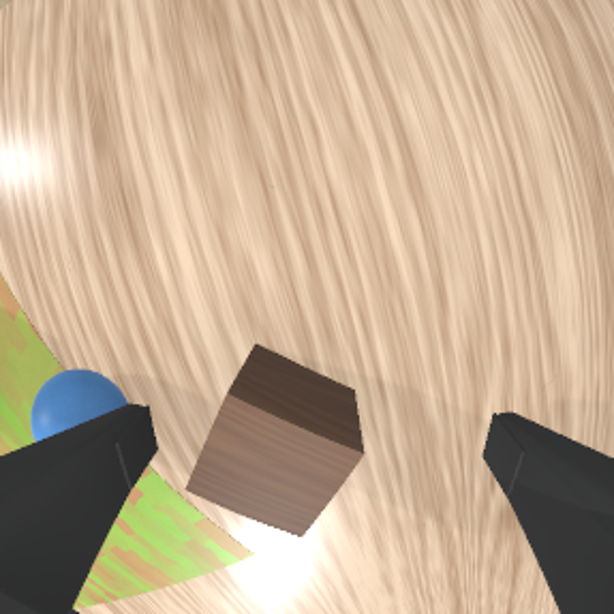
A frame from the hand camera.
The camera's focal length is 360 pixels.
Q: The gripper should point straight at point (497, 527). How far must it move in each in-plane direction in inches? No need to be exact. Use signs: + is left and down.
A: (-4, 3)
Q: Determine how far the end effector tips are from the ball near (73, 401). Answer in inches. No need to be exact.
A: 3
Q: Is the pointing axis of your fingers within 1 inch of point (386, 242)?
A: No.
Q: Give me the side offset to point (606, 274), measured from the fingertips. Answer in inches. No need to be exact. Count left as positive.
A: -5
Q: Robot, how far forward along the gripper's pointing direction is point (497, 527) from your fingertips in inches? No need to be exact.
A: 1
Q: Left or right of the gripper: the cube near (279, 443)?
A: left
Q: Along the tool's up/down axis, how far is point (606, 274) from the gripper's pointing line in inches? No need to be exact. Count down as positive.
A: -2
